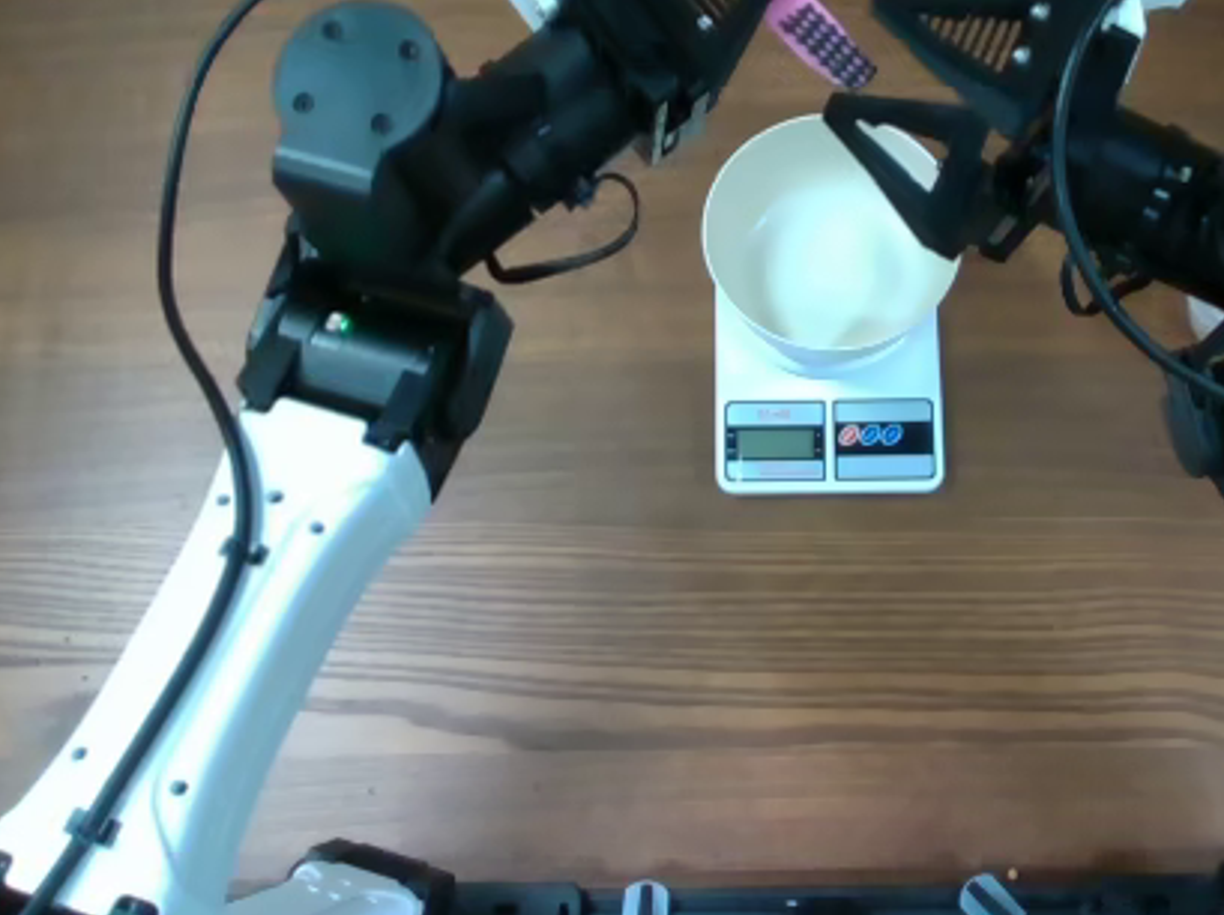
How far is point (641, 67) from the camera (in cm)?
50.0
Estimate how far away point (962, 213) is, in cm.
60.6
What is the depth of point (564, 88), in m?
0.518
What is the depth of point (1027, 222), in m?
0.566
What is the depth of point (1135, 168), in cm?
54.4
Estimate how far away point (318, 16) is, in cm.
45.0
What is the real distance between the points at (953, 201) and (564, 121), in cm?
18.2
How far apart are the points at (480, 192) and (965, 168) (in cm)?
22.0
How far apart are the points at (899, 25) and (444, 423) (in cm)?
22.9
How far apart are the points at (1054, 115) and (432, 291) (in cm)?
26.2
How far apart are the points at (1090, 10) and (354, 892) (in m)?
0.506
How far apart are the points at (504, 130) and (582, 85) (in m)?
0.034
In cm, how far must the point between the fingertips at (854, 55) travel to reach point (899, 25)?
4.8
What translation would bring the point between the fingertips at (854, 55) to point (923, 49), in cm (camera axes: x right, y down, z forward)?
2.3, 1.1, -4.9
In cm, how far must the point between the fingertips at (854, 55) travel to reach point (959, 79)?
6.9
